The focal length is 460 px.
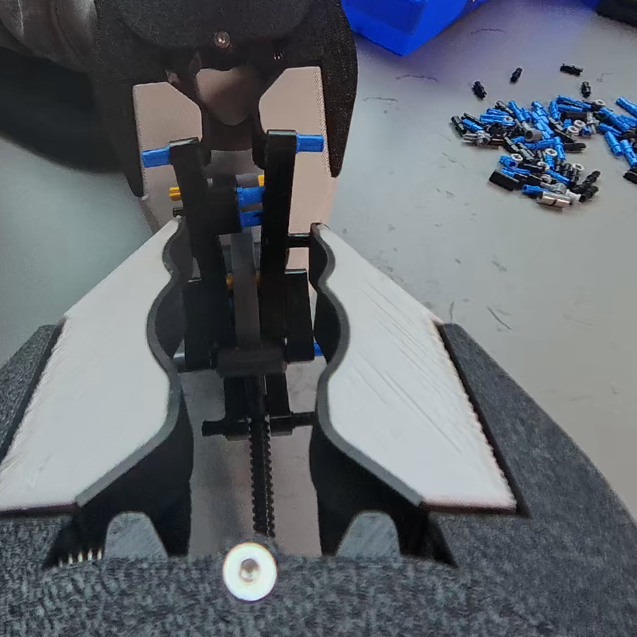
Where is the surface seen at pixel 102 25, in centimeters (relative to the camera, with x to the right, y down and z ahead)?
(-7.9, -10.7, 14.9)

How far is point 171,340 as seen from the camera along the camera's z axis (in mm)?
102

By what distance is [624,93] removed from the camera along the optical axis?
401mm

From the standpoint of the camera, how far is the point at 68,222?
22.2 cm

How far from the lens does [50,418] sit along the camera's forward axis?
7.0cm

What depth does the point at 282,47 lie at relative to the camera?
163 mm

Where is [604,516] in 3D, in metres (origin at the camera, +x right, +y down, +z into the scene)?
(0.036, 0.025, 0.070)

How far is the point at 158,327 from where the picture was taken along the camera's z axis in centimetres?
9.2

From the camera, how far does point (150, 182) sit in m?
0.161

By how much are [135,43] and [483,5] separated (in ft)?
1.395

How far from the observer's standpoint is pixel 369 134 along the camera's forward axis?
309 mm

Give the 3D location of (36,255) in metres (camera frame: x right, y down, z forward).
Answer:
(-0.140, -0.031, 0.208)

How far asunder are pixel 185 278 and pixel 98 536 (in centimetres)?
7.6

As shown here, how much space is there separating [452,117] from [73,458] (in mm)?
336

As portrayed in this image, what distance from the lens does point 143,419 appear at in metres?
0.072
